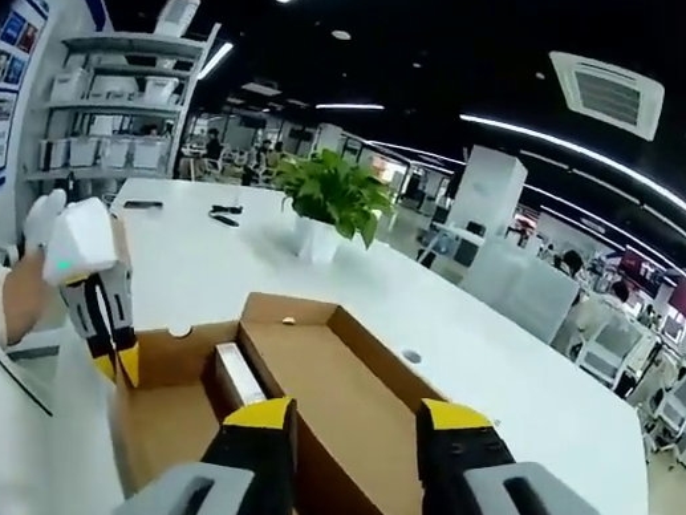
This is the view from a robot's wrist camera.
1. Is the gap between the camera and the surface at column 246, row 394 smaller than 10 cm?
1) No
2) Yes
1
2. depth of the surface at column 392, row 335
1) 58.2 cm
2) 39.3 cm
1
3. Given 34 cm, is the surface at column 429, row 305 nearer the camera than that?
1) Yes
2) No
2
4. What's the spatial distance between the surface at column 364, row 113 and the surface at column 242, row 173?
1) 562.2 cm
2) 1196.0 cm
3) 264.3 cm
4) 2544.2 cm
3
